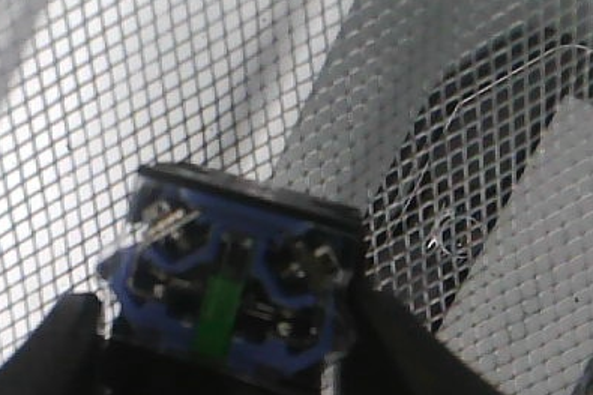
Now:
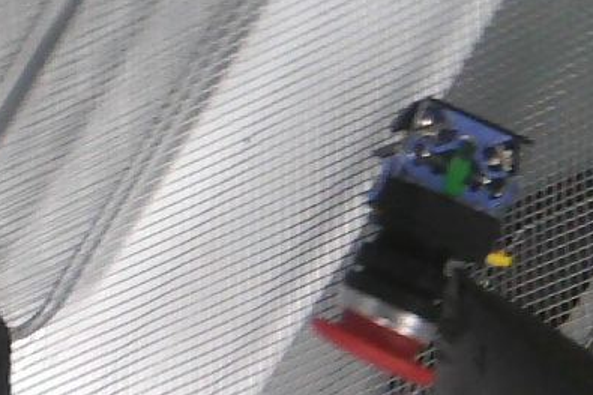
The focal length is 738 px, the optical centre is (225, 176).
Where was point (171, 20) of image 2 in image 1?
out of view
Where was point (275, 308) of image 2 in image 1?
hidden
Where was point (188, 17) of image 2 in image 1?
out of view
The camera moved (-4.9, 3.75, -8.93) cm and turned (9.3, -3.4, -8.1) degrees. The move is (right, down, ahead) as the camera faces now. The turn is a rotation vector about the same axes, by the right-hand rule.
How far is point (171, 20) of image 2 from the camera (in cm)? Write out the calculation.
Same point in image 1: out of view, so can't triangulate
Depth by eye: about 32.0 cm
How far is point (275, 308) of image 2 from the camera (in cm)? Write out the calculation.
Same point in image 1: hidden, so can't triangulate
Depth by eye: about 32.7 cm
